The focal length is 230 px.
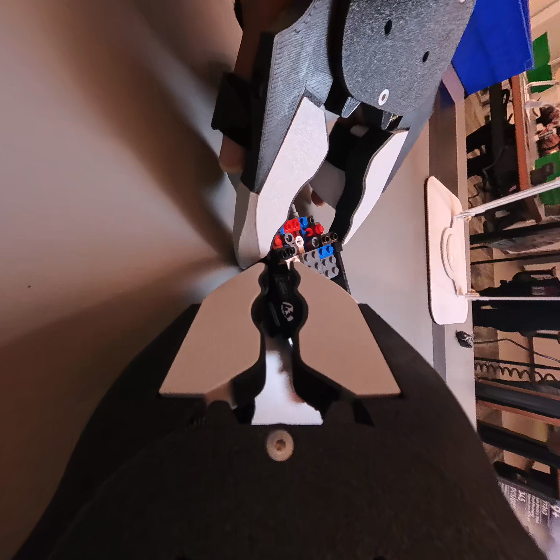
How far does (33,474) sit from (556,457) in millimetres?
1610

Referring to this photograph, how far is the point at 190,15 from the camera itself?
14.2 cm

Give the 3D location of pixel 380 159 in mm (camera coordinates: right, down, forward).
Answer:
(57, -69, 134)

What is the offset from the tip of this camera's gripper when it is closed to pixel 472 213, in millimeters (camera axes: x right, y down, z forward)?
(320, -102, 245)

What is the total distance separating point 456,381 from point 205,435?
0.467 metres

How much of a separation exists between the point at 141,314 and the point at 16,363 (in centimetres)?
4.5

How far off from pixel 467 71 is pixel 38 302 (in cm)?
76.3

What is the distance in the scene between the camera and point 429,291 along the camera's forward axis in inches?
13.29

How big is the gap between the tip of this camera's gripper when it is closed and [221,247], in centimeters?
3.8

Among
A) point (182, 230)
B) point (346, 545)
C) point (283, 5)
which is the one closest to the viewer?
point (346, 545)

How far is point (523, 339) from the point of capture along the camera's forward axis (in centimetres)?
340.3

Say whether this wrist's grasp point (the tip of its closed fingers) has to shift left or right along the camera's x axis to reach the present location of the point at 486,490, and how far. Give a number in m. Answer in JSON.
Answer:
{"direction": "right", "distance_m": 0.041}

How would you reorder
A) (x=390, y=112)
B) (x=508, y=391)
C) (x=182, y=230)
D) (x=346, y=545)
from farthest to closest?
(x=508, y=391)
(x=182, y=230)
(x=390, y=112)
(x=346, y=545)

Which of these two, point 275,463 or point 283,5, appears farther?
point 283,5

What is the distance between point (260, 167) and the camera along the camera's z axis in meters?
0.097

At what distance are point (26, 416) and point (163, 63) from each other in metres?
0.181

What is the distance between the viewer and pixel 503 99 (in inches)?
55.90

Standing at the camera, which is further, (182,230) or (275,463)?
(182,230)

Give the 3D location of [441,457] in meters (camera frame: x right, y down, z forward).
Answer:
(0.035, 0.039, 0.051)

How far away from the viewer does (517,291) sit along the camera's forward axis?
5.742 feet

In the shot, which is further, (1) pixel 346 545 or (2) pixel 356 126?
(2) pixel 356 126

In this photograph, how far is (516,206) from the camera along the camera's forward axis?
143.3 centimetres

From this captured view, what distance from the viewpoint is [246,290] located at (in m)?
0.103

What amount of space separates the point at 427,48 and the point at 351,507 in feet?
0.506

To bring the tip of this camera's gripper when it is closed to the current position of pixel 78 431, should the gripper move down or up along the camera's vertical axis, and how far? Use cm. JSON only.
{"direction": "down", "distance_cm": 7.2}

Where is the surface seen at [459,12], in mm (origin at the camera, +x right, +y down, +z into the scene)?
(72, -107, 94)

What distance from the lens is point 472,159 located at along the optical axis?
181.3cm
